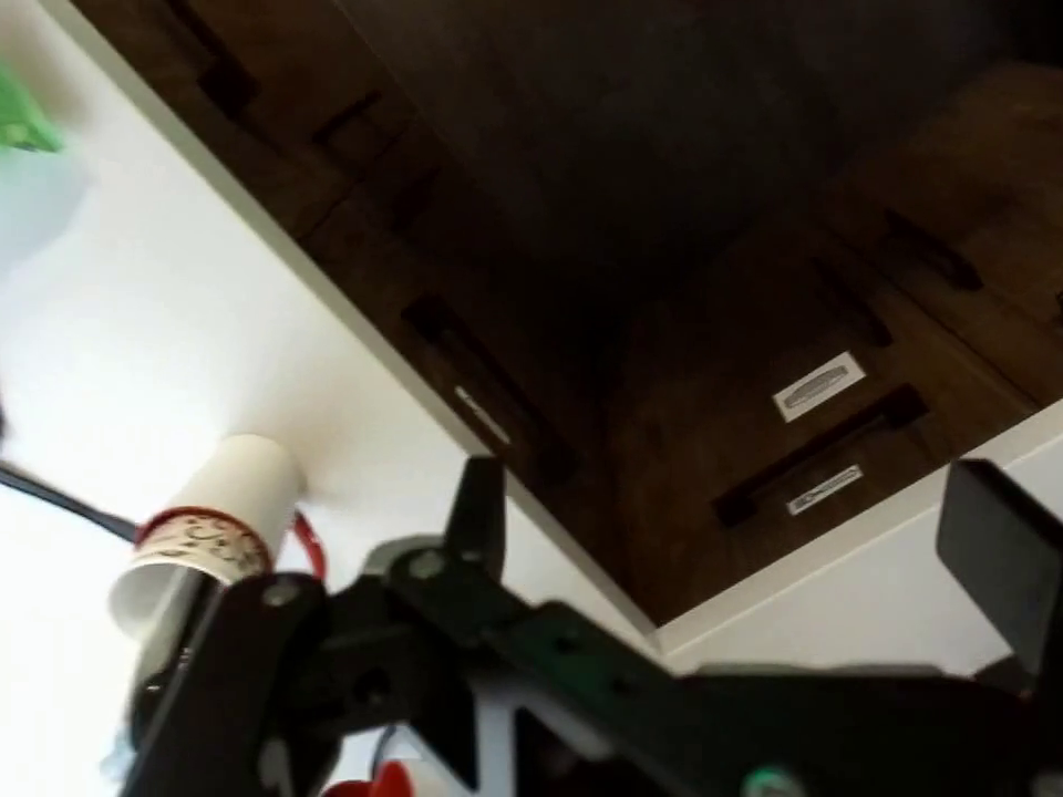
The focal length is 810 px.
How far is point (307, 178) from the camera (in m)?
0.680
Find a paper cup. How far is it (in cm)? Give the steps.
Position in the image: (218, 535)
Edges: (126, 634), (292, 456)
Span in pixels = √((292 - 126)² + (634 - 456)²) = 243 px
Real span ≈ 16.3 cm
Distance from the camera = focal length × real span / span in pixels = 810 × 16.3 / 243 = 54.3 cm
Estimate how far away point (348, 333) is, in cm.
57.5
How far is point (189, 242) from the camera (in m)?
0.542
